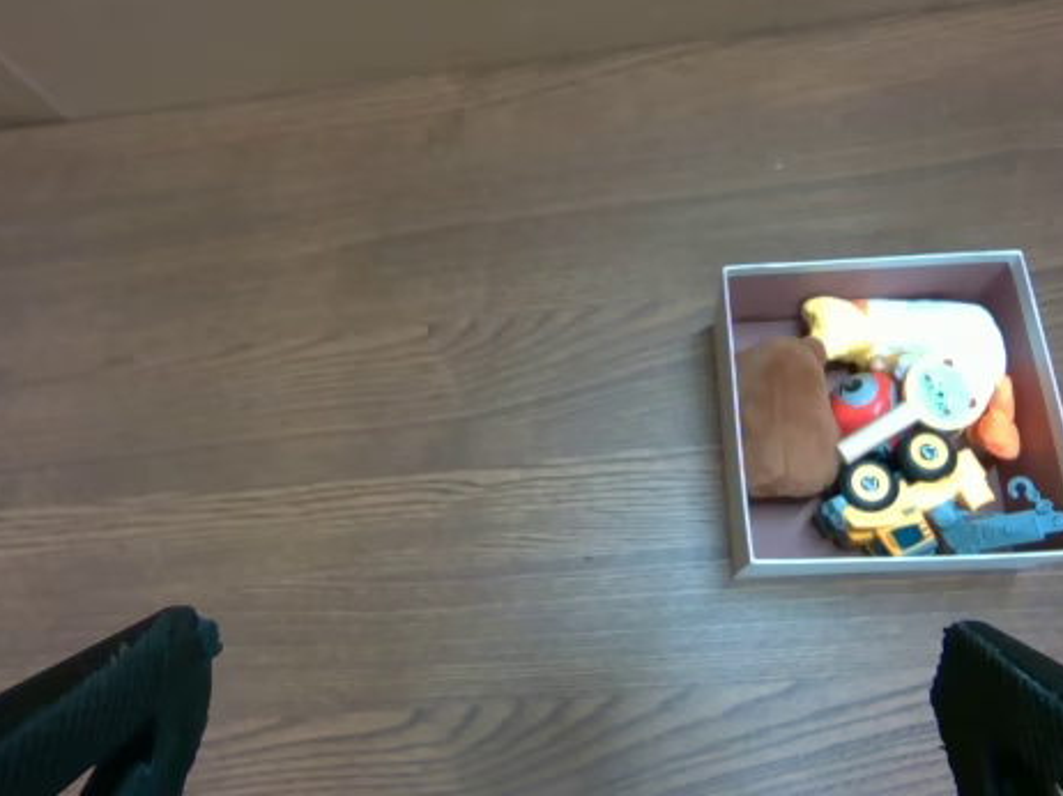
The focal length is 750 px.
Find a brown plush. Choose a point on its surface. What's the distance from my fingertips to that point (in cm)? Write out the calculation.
Where the fingertips would meet: at (571, 648), depth ≈ 9.5 cm
Brown plush: at (788, 419), depth ≈ 46.0 cm
Forward = object depth - fingertip depth = 46.0 - 9.5 = 36.5 cm
Right of the fingertips ≈ 13.0 cm
Down from the fingertips ≈ -1.2 cm
Straight-line distance = sqrt(forward^2 + right^2 + down^2) = sqrt(36.5^2 + 13.0^2 + (-1.2)^2) = 38.8 cm
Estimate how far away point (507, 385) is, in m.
0.573
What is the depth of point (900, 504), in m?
0.458
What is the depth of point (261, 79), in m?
0.667
